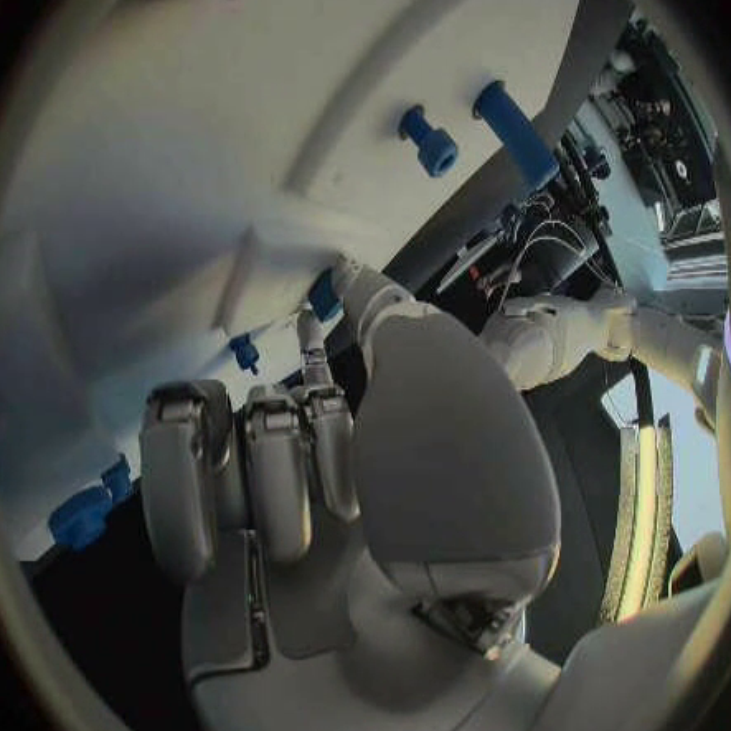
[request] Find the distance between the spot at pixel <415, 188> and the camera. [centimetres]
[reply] 11.7 centimetres
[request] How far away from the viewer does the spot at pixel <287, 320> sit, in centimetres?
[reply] 16.2 centimetres
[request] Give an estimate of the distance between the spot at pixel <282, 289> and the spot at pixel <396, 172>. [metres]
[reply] 0.073 metres
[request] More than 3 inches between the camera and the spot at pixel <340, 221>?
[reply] yes
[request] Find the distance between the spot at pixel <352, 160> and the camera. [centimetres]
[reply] 6.6 centimetres
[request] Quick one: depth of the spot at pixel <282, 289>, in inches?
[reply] 4.2 inches
